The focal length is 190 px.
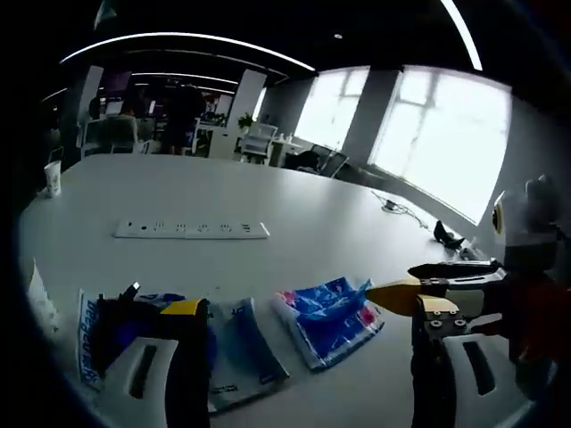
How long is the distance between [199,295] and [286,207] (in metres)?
0.345

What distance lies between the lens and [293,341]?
6.93 inches

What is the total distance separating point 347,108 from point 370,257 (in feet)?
10.763

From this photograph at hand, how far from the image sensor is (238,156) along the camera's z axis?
2.754 meters

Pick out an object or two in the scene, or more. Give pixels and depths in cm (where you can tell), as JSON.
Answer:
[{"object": "cable", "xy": [393, 208]}, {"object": "white power strip", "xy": [192, 230], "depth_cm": 28.3}, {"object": "white table", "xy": [295, 201], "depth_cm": 56.3}, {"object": "paper cup", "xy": [54, 177]}]

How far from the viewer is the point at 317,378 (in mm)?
139

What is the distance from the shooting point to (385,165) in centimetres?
230.9

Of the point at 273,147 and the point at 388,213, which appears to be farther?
the point at 273,147

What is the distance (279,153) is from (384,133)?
1687mm

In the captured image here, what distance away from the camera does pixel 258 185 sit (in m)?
0.581

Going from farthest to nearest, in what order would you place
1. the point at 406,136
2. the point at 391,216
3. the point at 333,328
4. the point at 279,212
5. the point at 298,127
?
1. the point at 298,127
2. the point at 406,136
3. the point at 391,216
4. the point at 279,212
5. the point at 333,328

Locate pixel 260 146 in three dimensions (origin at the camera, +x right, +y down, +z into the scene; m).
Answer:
(-0.712, -1.191, 2.857)

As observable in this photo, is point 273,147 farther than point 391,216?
Yes

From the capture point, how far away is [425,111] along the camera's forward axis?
1769 millimetres

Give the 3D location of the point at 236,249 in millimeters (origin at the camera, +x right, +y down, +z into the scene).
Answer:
(-107, 46, 286)

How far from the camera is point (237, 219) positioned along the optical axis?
0.365 meters

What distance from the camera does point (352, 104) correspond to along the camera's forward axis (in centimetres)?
279.0

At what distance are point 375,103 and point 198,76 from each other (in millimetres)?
5103
